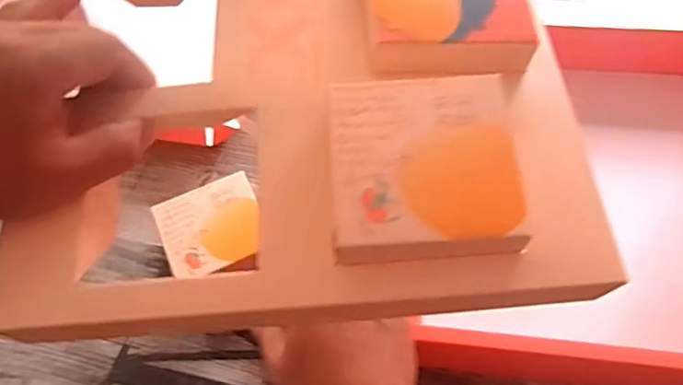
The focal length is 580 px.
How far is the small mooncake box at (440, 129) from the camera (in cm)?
26.5
